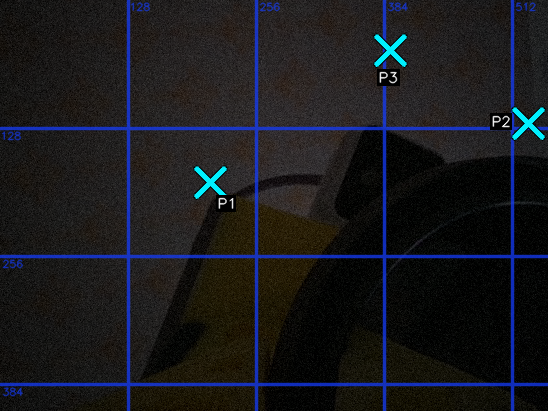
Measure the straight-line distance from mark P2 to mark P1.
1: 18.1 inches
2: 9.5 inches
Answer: 1
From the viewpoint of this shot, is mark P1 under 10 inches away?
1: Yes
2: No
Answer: 2
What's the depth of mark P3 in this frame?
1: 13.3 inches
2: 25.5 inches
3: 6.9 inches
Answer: 2
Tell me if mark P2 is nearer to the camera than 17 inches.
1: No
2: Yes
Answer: 1
